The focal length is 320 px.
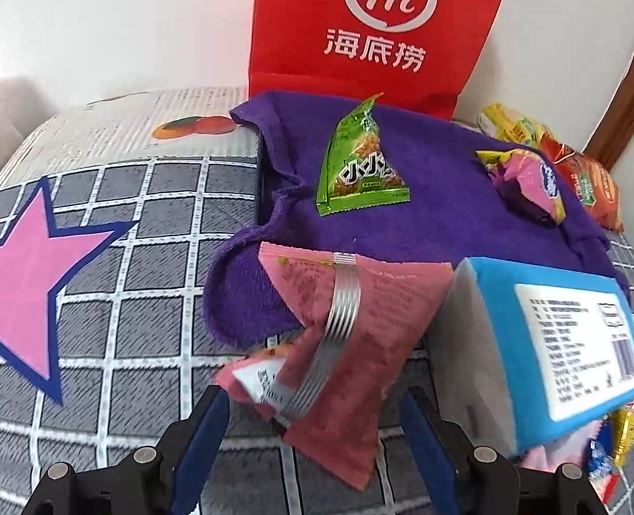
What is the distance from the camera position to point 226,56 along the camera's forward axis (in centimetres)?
33.1

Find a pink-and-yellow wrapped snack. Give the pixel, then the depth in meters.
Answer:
(523,178), 0.224 meters

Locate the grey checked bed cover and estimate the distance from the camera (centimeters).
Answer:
[112,416], 11.0 centimeters

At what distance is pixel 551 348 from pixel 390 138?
0.774 ft

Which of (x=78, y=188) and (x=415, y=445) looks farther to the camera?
(x=78, y=188)

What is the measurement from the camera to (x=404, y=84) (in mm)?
285

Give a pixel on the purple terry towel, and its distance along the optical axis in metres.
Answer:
[450, 208], 0.245 metres

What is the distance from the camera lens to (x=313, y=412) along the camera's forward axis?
0.11 m

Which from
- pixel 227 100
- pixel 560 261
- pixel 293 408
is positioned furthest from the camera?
pixel 227 100

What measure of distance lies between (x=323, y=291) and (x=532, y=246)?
0.23 meters

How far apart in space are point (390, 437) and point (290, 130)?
9.45 inches

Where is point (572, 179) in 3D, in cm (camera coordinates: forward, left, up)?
(29.7, -31.4, 11.3)

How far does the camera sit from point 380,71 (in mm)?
273

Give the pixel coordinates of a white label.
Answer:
(565, 338)

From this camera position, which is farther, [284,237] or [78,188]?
[78,188]

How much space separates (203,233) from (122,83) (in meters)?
0.31

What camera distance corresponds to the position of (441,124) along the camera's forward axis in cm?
29.3

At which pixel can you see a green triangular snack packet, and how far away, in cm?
(358, 164), 20.5 cm

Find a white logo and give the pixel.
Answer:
(382, 26)

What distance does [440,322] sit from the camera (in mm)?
150

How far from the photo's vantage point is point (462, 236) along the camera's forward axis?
0.23 meters

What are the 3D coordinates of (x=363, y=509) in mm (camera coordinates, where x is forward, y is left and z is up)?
(104, -20, -105)

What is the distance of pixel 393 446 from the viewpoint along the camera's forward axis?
0.12 m
